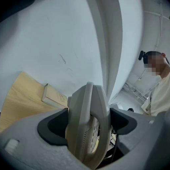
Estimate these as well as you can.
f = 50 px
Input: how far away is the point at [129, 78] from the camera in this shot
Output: 195.0 centimeters.
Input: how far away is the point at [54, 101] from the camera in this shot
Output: 28.9 centimeters.
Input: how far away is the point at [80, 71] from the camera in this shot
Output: 48.4 centimeters.
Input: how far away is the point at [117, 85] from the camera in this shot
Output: 117.0 centimeters.
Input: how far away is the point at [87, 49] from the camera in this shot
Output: 37.9 centimeters.
